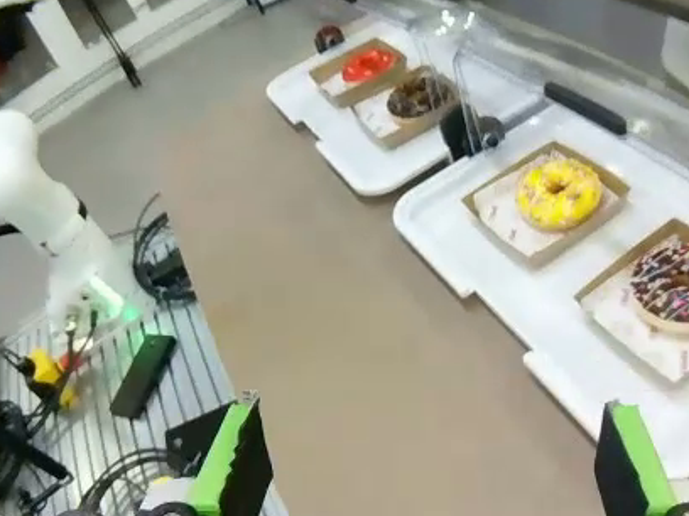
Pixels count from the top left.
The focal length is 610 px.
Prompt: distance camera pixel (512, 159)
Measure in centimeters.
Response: 72.8 centimeters

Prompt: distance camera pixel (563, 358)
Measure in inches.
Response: 20.7 inches

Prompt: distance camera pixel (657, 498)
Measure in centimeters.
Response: 9.1 centimeters

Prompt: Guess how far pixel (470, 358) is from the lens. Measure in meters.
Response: 0.574 meters

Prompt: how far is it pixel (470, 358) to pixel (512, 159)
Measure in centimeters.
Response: 28.1 centimeters

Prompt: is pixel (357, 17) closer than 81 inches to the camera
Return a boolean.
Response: true

